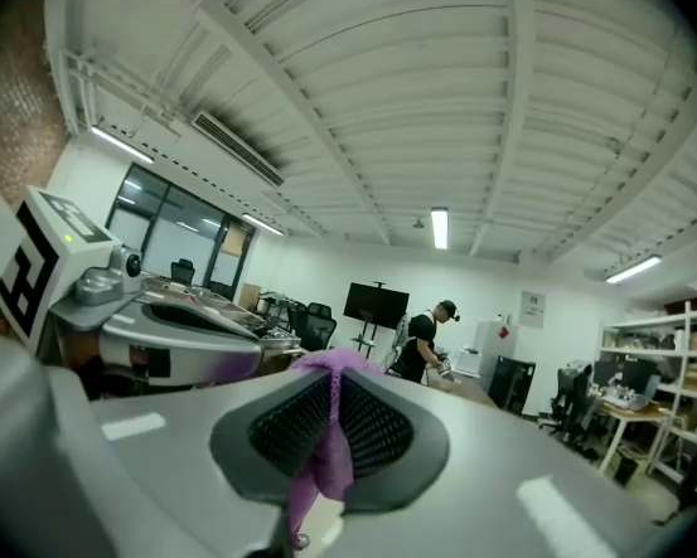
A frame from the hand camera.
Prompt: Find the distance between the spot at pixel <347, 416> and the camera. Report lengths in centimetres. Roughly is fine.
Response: 10 cm

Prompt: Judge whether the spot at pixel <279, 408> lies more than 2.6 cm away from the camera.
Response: yes

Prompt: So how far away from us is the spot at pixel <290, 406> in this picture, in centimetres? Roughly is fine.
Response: 7 cm

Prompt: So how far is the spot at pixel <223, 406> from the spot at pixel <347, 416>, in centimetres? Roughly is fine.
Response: 7 cm

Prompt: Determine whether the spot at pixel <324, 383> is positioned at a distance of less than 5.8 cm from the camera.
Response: no

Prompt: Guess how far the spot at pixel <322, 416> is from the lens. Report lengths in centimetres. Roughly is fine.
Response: 10 cm

